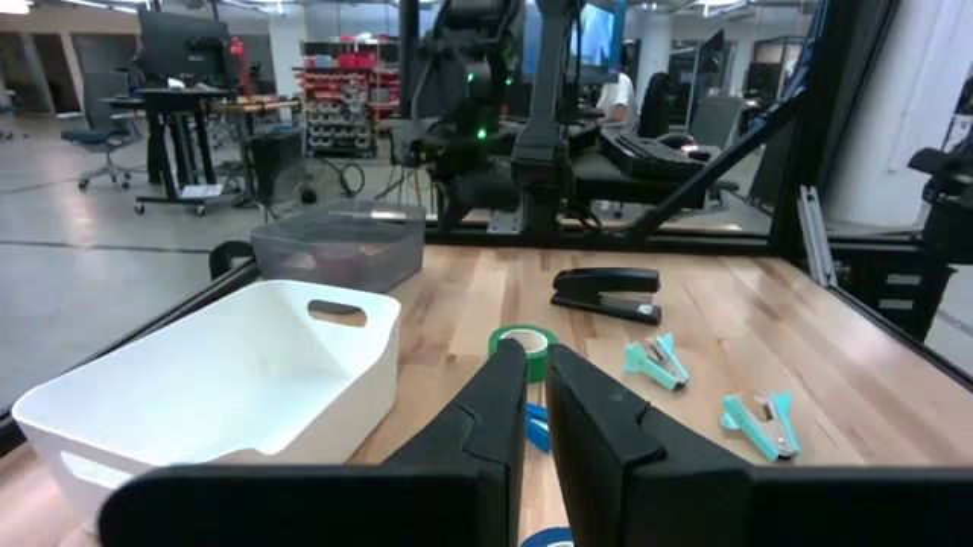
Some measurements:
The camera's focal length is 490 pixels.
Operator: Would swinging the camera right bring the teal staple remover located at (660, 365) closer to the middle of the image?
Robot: Yes
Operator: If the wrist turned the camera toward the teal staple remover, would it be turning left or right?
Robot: Right
